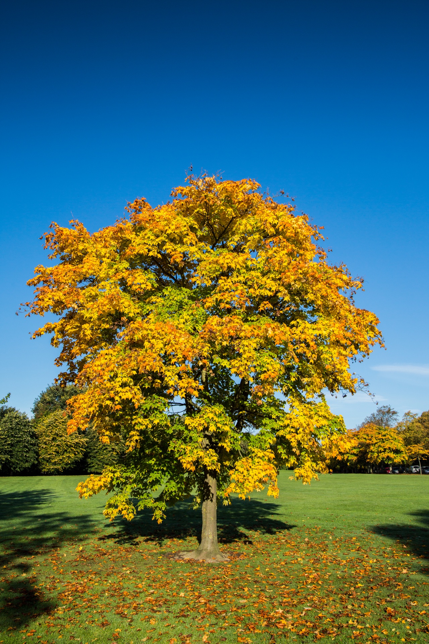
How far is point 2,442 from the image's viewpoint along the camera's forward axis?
150 ft

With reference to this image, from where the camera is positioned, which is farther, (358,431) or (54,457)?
(358,431)

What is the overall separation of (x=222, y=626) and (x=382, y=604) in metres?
3.35

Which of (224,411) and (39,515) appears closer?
(224,411)

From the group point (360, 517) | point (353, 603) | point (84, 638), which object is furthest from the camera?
point (360, 517)

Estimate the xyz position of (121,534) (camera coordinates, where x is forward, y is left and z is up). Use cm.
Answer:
(1742, 402, -919)

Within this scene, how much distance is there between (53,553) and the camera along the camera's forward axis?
529 inches

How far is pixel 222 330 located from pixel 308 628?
6162 mm

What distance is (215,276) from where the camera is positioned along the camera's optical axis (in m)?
12.1

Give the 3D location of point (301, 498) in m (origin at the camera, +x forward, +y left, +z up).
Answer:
(30.64, -6.64, -13.39)

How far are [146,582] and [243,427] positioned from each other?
488 cm

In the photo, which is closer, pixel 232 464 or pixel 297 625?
pixel 297 625

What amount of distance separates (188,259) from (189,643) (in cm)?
947

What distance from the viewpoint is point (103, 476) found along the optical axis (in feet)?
37.0

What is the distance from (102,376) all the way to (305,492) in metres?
29.9

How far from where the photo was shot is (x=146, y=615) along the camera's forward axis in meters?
7.85

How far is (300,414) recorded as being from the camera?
11.0 meters

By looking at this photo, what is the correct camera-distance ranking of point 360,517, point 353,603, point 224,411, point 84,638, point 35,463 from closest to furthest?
point 84,638 → point 353,603 → point 224,411 → point 360,517 → point 35,463

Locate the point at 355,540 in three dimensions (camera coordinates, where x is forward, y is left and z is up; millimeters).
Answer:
(15219, -5307, -8255)

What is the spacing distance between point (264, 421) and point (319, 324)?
3.18 metres

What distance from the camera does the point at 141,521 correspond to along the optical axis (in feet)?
69.6

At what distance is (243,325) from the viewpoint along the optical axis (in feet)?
34.7

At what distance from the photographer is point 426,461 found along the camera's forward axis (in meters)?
63.8
